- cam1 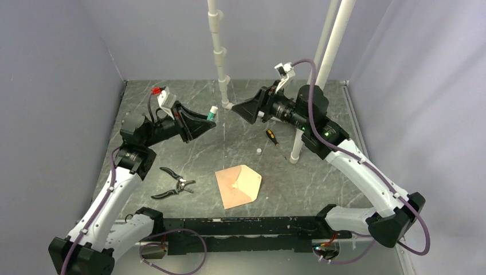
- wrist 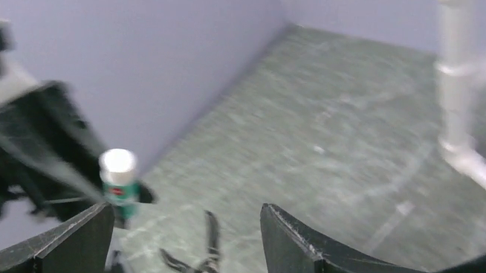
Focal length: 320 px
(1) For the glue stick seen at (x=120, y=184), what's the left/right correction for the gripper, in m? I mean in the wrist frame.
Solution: Around 0.045 m to the left.
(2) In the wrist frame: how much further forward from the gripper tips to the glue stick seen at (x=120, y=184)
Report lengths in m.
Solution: Roughly 0.042 m.
